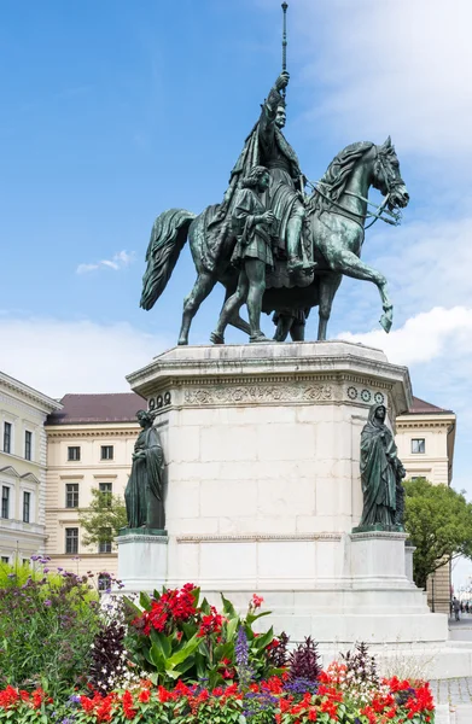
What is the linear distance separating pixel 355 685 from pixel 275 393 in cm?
764

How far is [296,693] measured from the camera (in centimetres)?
873

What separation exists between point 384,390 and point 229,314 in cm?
294

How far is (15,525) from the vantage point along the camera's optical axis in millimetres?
73312

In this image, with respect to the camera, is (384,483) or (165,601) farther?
(384,483)

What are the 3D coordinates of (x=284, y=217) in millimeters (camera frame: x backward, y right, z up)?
(-17469, 803, 2400)

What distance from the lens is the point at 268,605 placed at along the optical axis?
1530cm

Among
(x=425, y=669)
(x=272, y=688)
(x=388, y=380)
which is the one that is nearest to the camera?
(x=272, y=688)

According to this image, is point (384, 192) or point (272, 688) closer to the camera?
point (272, 688)

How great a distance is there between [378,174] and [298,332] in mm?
3195

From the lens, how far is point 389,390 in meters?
17.3

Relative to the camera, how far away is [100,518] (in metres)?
62.2

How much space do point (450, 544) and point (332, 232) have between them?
47.9m

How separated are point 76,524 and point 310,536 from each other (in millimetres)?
65294

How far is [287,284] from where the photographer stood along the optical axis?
697 inches

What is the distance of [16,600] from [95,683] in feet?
6.02

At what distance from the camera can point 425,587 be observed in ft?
216

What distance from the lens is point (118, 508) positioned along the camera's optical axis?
6156 centimetres

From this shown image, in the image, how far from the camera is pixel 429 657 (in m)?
14.6

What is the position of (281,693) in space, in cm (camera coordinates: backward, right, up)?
(-866, 38, -273)

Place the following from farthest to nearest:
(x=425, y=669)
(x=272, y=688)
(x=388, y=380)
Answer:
1. (x=388, y=380)
2. (x=425, y=669)
3. (x=272, y=688)

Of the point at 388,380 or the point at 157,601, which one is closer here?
the point at 157,601

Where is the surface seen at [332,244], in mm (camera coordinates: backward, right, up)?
(-17406, 1601, 1951)
